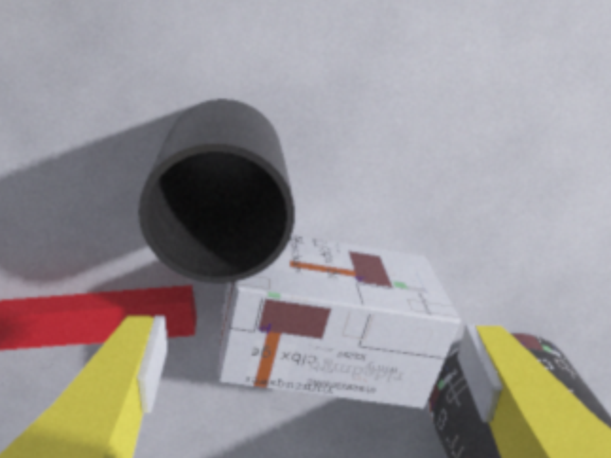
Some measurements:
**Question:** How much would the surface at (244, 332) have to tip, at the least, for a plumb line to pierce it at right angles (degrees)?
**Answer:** 0

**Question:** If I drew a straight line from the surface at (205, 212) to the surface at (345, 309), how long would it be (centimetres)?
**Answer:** 6.9

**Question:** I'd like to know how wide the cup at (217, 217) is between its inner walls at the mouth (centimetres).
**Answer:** 4.6

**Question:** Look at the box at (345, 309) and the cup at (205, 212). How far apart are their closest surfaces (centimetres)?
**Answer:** 0.8

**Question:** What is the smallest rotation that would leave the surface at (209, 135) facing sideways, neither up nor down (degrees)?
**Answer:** 0

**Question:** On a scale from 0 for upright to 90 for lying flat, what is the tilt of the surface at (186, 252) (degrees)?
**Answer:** 1

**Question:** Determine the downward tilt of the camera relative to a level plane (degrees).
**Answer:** 62

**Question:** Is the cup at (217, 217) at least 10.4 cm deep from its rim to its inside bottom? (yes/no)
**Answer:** No

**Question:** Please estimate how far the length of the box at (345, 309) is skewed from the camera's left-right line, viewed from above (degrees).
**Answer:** 13

